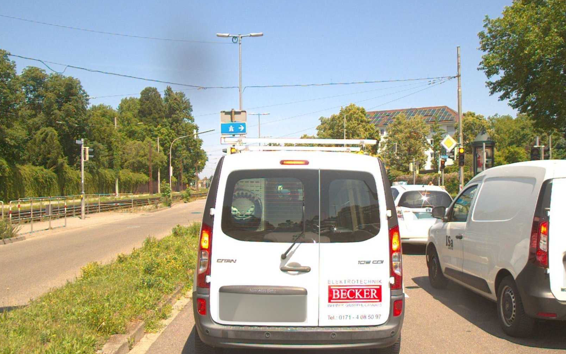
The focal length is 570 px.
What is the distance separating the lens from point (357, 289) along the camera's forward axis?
4.38 metres

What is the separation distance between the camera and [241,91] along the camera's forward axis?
94.2 feet

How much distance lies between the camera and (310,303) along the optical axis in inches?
171

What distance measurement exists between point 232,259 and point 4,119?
46.8 m

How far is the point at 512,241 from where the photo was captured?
5.97m

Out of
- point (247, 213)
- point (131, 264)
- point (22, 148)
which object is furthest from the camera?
point (22, 148)

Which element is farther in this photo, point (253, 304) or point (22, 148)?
point (22, 148)

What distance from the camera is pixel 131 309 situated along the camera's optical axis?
613cm

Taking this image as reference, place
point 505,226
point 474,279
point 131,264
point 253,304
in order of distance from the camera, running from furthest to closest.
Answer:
point 131,264 > point 474,279 > point 505,226 > point 253,304

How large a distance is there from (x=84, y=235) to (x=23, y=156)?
39151mm

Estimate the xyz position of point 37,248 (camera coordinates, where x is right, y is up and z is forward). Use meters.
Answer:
(-6.22, -1.73, 14.58)

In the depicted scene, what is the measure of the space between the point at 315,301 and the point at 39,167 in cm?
5667

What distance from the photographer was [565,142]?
57.9 m

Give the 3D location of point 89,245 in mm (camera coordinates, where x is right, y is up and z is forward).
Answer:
(-5082, -1715, 15072)

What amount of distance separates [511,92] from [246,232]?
135 ft

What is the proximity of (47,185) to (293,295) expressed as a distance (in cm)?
5464

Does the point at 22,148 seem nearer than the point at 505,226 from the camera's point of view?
No

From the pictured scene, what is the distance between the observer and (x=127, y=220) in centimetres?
2665

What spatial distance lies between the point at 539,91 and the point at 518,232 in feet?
140

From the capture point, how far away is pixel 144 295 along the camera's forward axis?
660 centimetres

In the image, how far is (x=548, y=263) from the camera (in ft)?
17.4

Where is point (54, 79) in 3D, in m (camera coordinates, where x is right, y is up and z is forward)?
(-27.05, 10.94, 68.23)

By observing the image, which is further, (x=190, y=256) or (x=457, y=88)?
(x=457, y=88)
